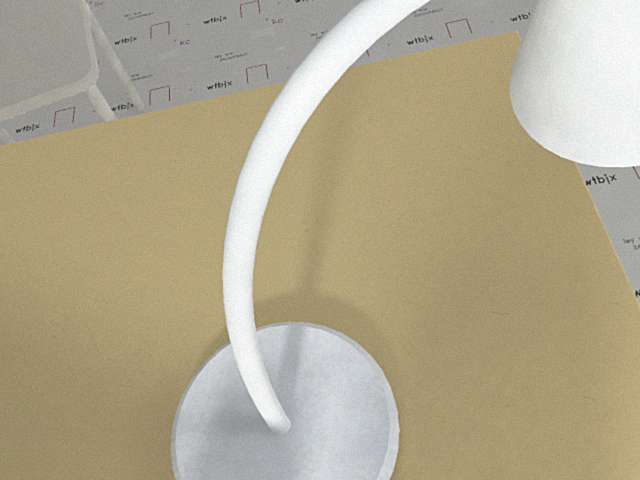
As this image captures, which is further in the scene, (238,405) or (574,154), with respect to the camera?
(238,405)

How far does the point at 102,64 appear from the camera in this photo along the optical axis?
6.849 ft

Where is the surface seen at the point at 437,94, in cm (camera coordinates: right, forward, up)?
(10.2, 57.6, 12.7)

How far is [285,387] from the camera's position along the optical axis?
43.8 cm

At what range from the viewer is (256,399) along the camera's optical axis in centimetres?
36.8

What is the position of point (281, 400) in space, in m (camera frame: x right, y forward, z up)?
(-0.025, 0.434, -0.105)

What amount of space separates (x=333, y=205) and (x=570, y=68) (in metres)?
0.282

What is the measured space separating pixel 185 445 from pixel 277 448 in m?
0.061

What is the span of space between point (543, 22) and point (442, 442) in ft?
0.866

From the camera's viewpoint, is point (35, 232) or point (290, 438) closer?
point (290, 438)

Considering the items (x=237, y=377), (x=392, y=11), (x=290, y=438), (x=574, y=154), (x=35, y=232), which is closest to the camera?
(x=392, y=11)

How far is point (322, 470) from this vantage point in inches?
15.96

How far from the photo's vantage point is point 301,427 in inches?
16.61

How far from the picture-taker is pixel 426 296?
475 mm

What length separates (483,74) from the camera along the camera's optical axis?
1.899 ft

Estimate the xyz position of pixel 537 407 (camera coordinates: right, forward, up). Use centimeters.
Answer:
(13.8, 42.1, -10.7)

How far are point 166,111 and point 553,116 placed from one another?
418 millimetres

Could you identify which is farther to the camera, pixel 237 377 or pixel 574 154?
pixel 237 377

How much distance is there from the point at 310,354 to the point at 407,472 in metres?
0.097

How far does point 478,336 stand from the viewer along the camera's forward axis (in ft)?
1.485

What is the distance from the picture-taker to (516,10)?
6.230 ft

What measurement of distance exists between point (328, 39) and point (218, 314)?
320 mm

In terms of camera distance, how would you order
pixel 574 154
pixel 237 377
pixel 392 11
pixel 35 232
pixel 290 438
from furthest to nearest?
pixel 35 232 > pixel 237 377 > pixel 290 438 > pixel 574 154 > pixel 392 11
